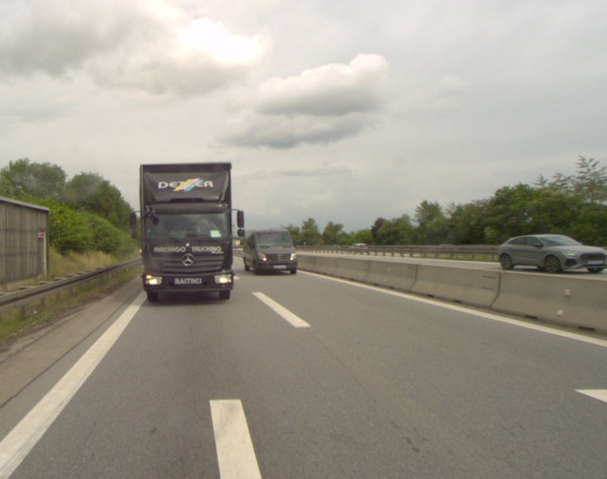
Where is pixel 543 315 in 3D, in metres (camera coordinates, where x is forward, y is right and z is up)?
(9.63, 4.02, -1.37)

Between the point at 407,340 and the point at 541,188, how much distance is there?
76.5 meters

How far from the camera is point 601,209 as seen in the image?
64987mm

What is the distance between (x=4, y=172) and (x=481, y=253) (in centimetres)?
3561

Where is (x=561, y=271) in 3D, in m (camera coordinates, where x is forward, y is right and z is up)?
(23.44, 10.43, -1.42)

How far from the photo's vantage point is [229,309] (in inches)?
456

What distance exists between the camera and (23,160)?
3575 centimetres

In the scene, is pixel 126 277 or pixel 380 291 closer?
pixel 380 291

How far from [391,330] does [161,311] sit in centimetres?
544

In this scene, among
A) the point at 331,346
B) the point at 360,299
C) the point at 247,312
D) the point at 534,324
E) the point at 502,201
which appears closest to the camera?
the point at 331,346

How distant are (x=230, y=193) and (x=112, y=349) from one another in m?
6.90

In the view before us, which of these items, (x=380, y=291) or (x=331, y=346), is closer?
(x=331, y=346)

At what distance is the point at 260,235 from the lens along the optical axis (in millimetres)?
25037

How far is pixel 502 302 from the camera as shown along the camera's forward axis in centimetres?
1078

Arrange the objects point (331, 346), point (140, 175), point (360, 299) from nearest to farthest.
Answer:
point (331, 346), point (140, 175), point (360, 299)

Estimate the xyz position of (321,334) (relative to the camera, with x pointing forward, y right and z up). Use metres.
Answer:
(8.49, 0.19, -1.67)

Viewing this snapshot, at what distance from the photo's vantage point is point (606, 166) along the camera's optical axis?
6962 centimetres

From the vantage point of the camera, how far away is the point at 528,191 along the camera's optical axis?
7873 cm

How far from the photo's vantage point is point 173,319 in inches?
395

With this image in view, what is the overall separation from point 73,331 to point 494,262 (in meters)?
20.7

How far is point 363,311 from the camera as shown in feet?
37.1

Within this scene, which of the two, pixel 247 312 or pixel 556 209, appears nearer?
pixel 247 312

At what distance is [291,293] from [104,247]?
3454cm
